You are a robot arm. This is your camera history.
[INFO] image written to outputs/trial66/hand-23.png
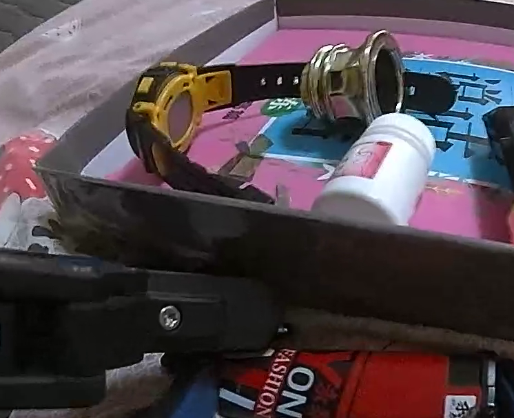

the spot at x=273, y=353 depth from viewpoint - 11.0 centimeters
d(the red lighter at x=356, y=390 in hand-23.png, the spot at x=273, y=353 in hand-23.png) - 2.5 centimeters
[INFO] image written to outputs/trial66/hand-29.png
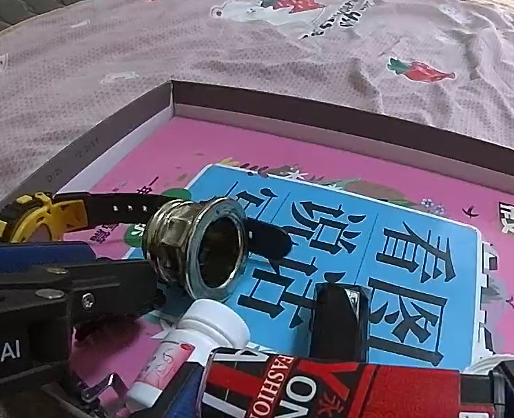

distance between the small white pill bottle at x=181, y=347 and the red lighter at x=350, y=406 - 5.9 centimeters
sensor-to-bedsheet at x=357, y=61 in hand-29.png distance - 39.3 centimeters
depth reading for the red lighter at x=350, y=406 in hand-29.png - 9.1 centimeters
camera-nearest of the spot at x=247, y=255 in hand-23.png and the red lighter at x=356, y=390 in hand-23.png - the red lighter at x=356, y=390 in hand-23.png
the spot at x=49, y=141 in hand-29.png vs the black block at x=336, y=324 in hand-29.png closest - the black block at x=336, y=324 in hand-29.png
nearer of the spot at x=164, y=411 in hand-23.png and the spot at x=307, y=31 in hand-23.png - the spot at x=164, y=411 in hand-23.png
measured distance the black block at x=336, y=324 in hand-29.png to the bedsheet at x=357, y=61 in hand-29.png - 32.3 centimeters
